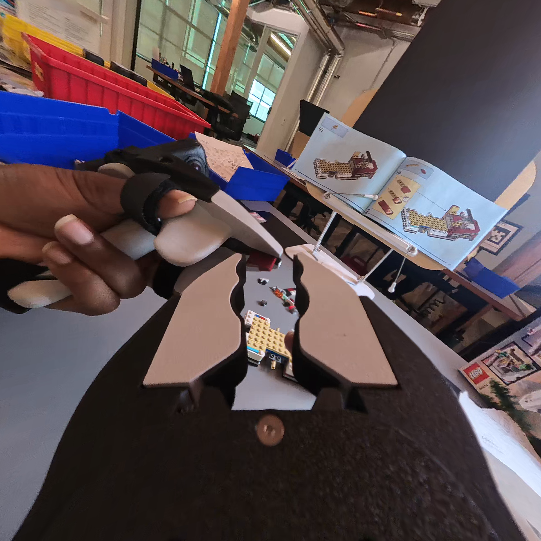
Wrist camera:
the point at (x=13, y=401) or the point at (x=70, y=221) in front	the point at (x=70, y=221)
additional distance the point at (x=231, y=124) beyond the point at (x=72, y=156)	118.7 inches
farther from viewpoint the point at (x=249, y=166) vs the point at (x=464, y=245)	the point at (x=249, y=166)
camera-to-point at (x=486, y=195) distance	15.2 inches
